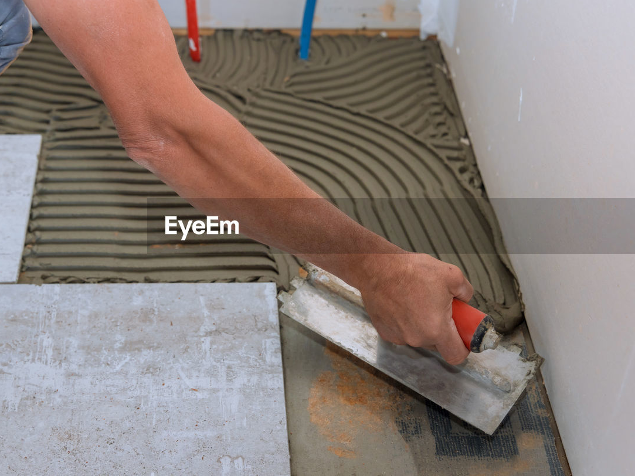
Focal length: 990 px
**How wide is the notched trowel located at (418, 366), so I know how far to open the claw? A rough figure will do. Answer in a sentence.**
The width of the notched trowel located at (418, 366) is 4 in.

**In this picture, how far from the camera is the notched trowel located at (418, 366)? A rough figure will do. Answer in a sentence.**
Seen from the camera, the notched trowel located at (418, 366) lies at a depth of 39 in.

